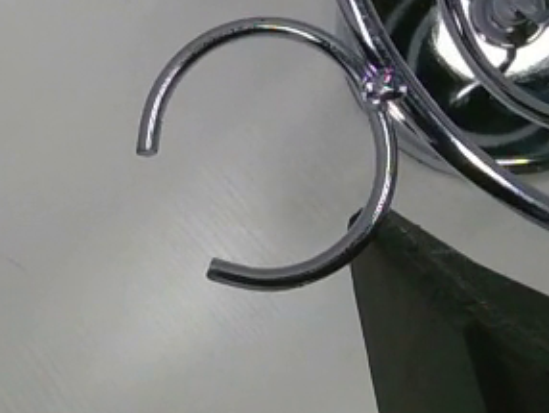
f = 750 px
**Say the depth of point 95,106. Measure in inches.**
15.1

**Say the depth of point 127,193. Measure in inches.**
15.1

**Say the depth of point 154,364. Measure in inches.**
15.3

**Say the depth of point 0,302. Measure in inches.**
15.7

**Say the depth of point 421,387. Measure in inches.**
4.4

